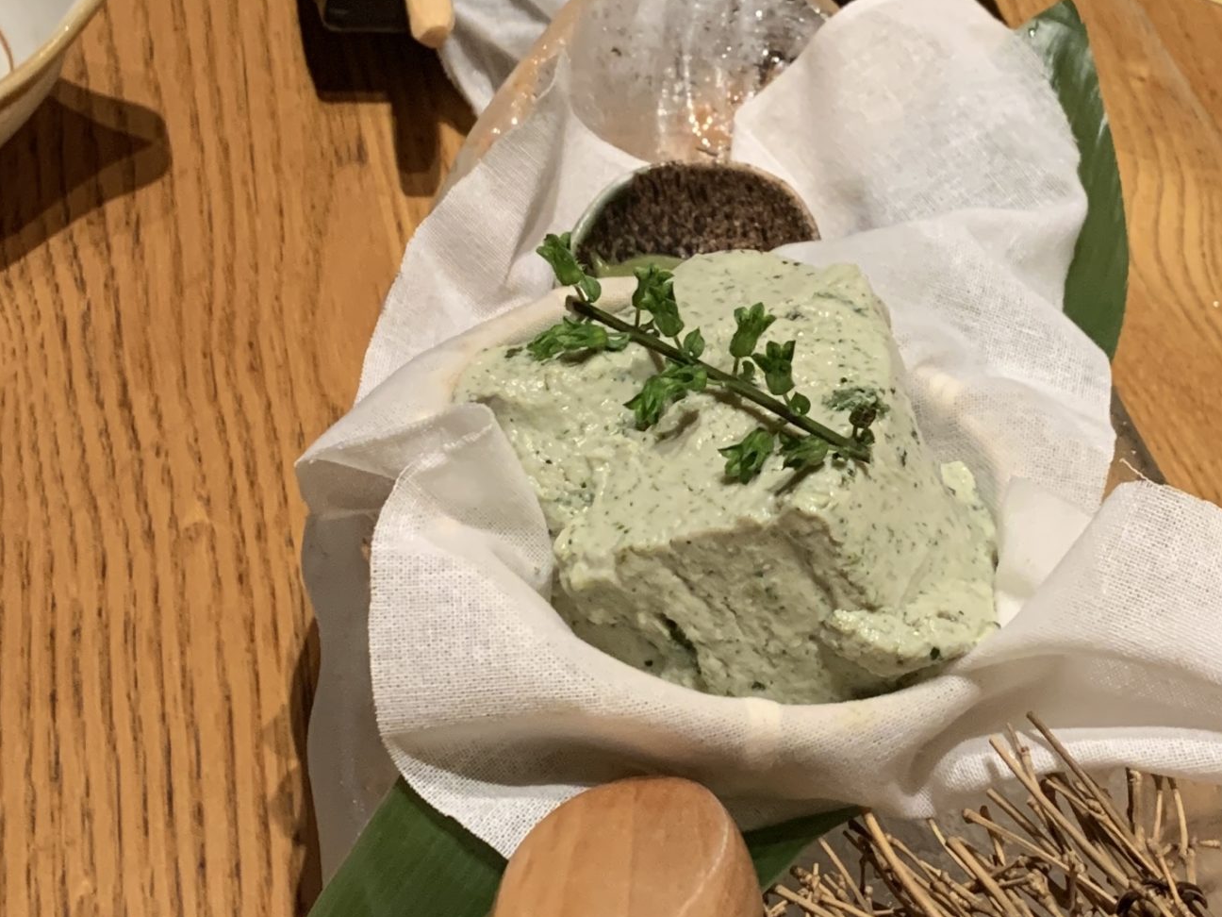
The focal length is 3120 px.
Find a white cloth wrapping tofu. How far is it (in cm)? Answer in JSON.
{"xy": [985, 392], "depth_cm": 62.7}
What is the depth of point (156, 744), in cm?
62.6
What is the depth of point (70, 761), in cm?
62.1
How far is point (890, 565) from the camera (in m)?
0.584
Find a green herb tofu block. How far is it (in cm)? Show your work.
Pixel: (758, 533)
Edges: (478, 358), (990, 629)
Span in pixels = sqrt((990 - 478)**2 + (629 - 358)**2) = 579 px
Actual span ~ 10.9 cm
Depth = focal length * actual span / span in pixels = 3120 * 10.9 / 579 = 58.7 cm
